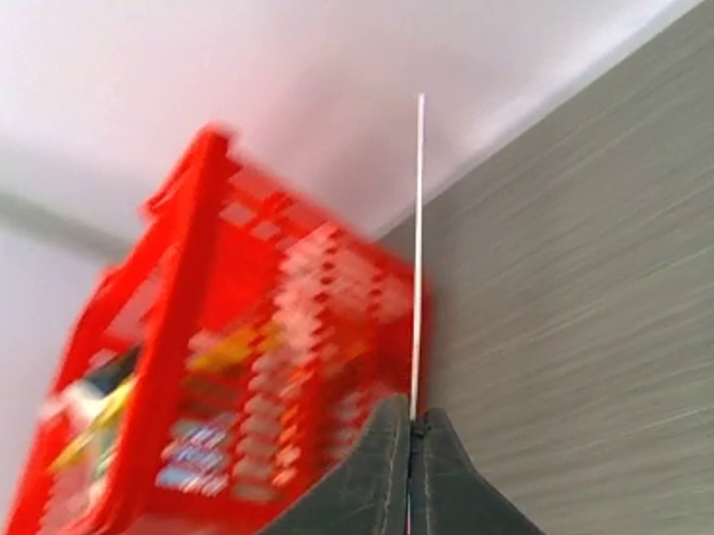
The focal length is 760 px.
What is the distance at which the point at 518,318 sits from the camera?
0.560 meters

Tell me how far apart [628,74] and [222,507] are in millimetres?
424

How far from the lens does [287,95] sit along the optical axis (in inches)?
28.81

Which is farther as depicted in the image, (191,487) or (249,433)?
(249,433)

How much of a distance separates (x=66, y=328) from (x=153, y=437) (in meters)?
0.546

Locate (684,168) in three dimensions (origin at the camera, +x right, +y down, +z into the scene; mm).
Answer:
(208, -63, 469)

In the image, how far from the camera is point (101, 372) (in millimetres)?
814

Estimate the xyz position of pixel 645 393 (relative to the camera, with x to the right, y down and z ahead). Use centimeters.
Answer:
(16.8, 7.3, 42.2)

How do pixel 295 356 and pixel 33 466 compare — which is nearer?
pixel 295 356

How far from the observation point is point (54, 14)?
704 millimetres

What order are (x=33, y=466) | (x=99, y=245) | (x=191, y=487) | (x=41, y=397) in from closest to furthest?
(x=191, y=487) → (x=33, y=466) → (x=41, y=397) → (x=99, y=245)

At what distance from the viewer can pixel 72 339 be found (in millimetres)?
887

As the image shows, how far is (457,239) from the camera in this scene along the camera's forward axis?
689mm

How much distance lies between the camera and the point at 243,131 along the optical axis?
788 mm

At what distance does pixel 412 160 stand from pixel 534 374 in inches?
12.67

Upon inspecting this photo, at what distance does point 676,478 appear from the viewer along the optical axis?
38.1 centimetres

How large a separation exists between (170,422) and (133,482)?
43mm

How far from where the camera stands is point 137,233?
100.1cm

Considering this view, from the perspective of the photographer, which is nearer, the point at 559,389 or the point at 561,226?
the point at 559,389

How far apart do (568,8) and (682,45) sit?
0.103 m

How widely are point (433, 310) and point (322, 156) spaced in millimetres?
223

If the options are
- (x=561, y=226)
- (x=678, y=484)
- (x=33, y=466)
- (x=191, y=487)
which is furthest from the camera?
(x=33, y=466)

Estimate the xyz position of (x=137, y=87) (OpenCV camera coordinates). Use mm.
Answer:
(-210, -172, 763)
